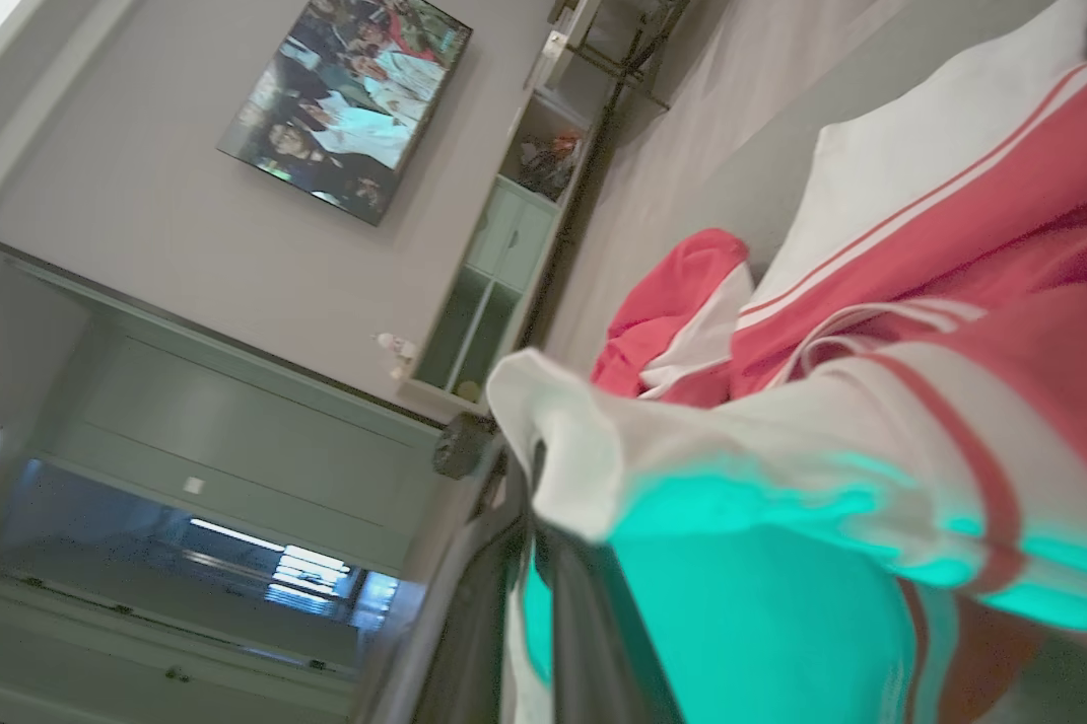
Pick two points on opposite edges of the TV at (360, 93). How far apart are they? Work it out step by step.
True size ≈ 74.0 cm
Opposite edges: (275, 52), (427, 126)
Apparent size = √((427 − 275)² + (126 − 52)²) = 169 px
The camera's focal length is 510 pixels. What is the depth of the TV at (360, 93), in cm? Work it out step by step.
Depth = focal length × true size ÷ apparent size = 510 × 74.0 ÷ 169 = 223.3 cm
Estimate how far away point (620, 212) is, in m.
1.90
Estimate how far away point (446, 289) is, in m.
2.29
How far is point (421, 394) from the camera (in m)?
2.23
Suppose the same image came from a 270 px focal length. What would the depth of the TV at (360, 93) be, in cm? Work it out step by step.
Depth = focal length × true size ÷ apparent size = 270 × 74.0 ÷ 169 = 118.2 cm
